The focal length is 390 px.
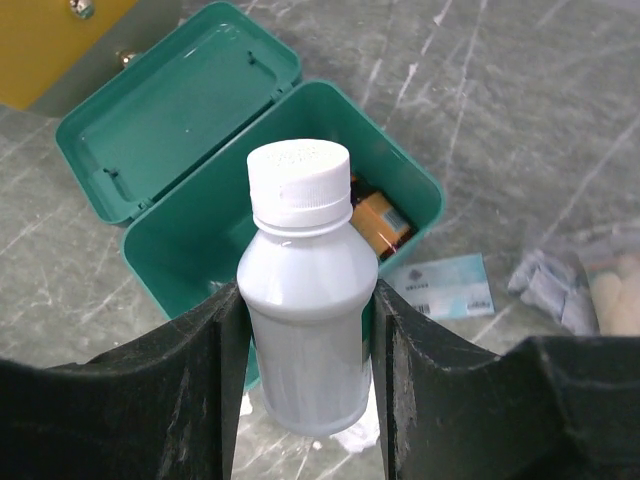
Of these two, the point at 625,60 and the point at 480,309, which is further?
the point at 625,60

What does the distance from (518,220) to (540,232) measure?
2.4 centimetres

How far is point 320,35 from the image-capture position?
1.547 ft

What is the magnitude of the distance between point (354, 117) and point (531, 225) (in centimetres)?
21.9

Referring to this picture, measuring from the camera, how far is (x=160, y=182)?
32.0cm

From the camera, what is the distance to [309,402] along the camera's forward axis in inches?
5.10

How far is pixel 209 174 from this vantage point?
1.050 feet

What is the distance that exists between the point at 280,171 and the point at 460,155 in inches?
14.31

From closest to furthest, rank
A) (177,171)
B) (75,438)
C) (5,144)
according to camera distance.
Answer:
(75,438)
(177,171)
(5,144)

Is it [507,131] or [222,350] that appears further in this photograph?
[507,131]

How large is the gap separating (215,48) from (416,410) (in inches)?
16.32

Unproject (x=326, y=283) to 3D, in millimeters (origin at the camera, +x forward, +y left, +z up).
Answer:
(111, 0, -13)

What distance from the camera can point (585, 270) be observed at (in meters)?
0.36

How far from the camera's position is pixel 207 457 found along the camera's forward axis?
0.289 feet

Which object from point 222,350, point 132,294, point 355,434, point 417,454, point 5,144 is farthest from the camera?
point 5,144

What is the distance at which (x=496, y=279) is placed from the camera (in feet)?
1.28

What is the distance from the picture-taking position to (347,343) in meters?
0.12

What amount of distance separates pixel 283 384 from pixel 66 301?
40.5 centimetres

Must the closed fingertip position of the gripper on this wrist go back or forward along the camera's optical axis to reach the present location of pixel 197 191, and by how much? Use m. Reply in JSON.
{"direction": "forward", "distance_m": 0.176}

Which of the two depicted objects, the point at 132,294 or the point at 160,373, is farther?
the point at 132,294

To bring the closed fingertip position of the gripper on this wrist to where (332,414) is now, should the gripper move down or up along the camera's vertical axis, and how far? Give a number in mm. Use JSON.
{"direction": "down", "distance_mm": 44}

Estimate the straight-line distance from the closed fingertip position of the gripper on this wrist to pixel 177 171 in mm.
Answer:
219

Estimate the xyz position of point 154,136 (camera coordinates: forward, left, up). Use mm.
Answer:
(373, 165, 96)

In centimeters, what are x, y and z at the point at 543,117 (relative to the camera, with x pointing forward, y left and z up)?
(42.3, -23.5, 13.0)

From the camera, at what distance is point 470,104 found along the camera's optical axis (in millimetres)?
434

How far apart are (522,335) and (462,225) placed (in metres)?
0.12

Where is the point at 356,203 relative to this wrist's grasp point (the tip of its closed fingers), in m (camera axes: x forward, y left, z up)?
(0.223, -0.030, 0.049)
